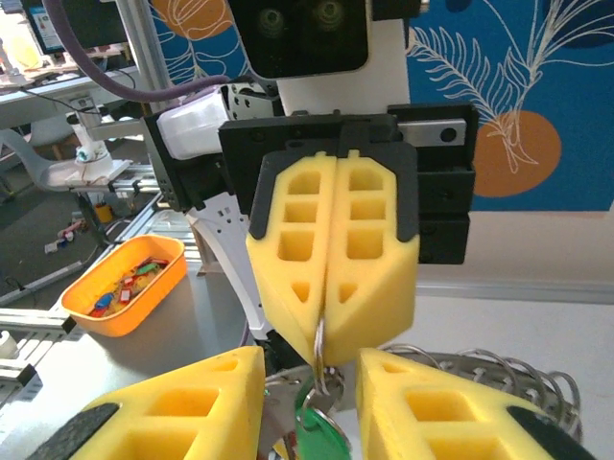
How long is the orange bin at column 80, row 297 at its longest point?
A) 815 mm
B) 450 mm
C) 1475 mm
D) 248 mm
D
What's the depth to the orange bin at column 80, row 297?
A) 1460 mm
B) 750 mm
B
